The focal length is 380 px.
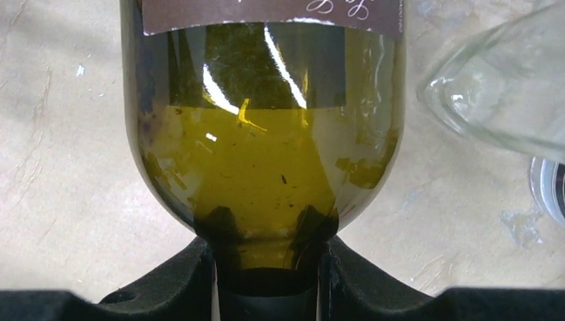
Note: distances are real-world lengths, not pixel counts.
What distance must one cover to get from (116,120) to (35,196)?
0.310ft

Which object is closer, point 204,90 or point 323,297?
point 204,90

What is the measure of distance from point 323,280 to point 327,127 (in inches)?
1.83

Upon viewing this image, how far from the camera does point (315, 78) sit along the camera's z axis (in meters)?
0.073

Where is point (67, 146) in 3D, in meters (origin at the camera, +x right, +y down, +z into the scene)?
(-0.165, -0.010, 0.285)

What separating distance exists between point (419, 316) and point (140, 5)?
7.7 centimetres

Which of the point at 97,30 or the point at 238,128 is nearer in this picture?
the point at 238,128

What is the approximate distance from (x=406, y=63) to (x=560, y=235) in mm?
168

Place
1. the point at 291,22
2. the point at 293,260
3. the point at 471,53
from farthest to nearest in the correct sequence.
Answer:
the point at 471,53 > the point at 293,260 > the point at 291,22

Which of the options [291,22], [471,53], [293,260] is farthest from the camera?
[471,53]

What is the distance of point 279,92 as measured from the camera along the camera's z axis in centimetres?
7.2

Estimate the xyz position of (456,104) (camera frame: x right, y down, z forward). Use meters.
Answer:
(0.119, -0.038, 0.265)

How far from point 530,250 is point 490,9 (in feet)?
0.567

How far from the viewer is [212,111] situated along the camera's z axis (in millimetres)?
75

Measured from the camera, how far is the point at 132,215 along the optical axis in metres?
0.291

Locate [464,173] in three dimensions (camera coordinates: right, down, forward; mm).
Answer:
(129, 9, 272)

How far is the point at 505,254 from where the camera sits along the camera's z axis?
27.9 centimetres

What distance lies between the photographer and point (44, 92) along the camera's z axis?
28.0cm

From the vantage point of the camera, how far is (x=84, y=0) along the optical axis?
26.9cm

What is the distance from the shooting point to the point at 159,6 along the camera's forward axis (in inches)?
2.99

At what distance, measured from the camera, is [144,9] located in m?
0.079

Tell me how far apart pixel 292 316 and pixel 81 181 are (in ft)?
0.824
